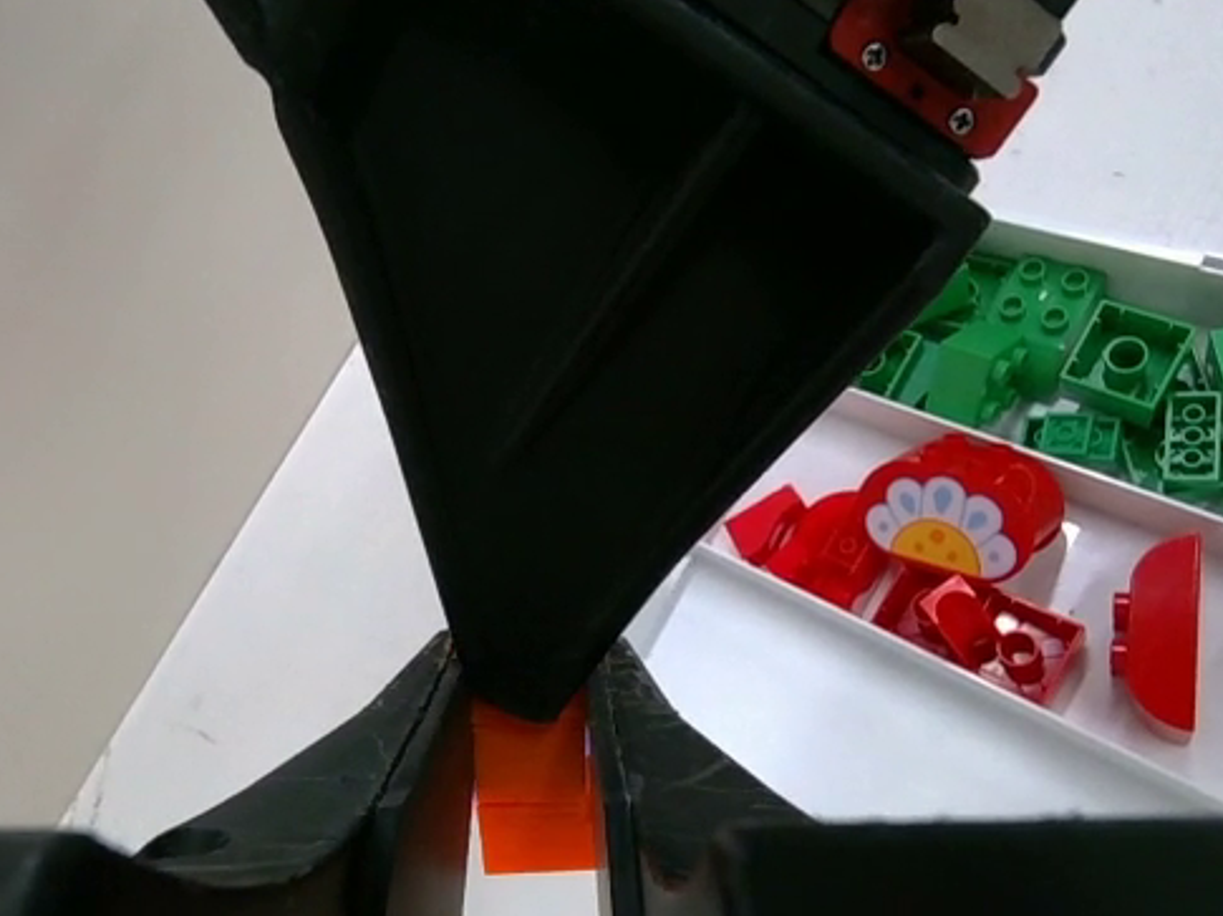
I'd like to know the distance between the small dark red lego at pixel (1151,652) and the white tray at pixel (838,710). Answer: 4.3 inches.
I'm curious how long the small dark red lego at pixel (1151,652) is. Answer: 2.2 inches.
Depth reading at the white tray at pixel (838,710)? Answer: 14.9 inches.
